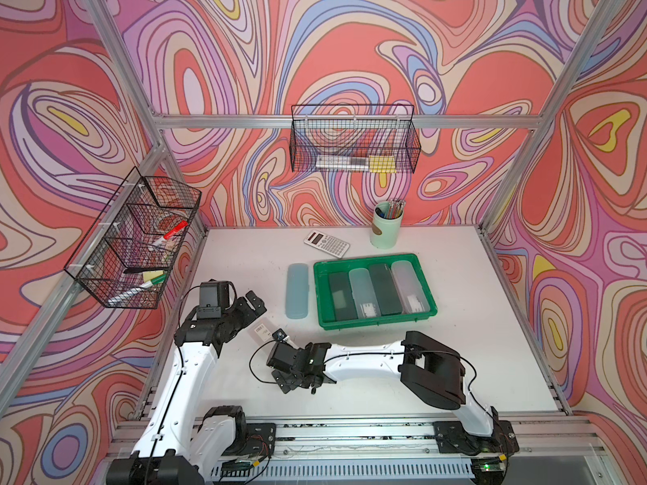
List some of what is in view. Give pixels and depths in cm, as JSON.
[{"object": "pale green pen cup", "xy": [385, 233], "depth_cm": 109.9}, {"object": "white calculator", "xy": [335, 247], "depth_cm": 115.0}, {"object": "clear box in basket", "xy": [326, 162], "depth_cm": 83.2}, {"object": "pens in cup", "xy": [395, 207], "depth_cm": 106.2}, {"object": "aluminium base rail", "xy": [336, 454], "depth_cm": 73.4}]
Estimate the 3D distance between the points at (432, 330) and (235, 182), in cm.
86.3
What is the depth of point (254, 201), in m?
1.170
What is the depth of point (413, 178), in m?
1.113
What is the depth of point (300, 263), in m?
1.111
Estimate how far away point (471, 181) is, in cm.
111.5
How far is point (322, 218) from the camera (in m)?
1.236
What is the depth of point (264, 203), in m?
1.181
